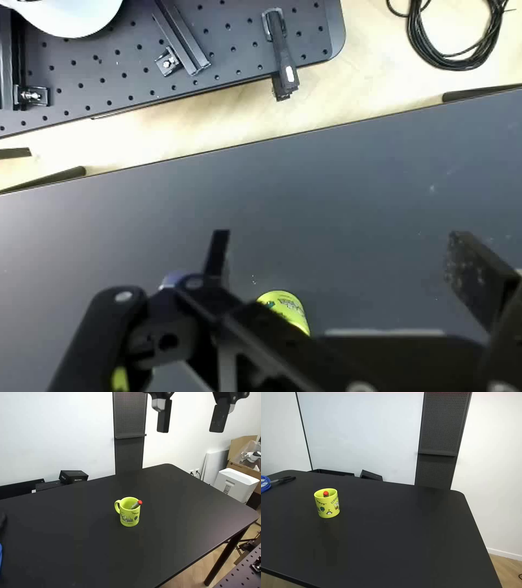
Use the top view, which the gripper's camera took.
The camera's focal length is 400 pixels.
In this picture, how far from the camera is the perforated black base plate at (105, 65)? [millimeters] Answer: around 560 mm
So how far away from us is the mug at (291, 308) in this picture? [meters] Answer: around 0.588 m
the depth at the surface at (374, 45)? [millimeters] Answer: around 1368 mm
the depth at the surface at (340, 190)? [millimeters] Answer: around 606 mm
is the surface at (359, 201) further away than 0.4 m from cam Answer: yep
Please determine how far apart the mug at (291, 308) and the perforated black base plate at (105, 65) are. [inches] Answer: around 17.1 in
